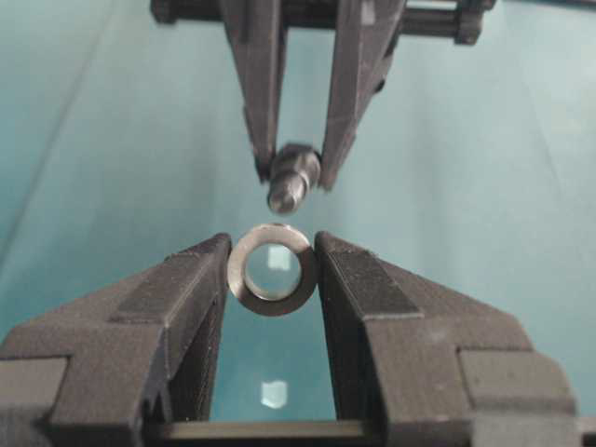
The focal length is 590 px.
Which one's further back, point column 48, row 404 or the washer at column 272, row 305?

washer at column 272, row 305

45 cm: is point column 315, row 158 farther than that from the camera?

no

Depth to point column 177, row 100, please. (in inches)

15.8

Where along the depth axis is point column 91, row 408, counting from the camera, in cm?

6.8

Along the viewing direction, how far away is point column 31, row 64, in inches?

16.2

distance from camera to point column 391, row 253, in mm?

341

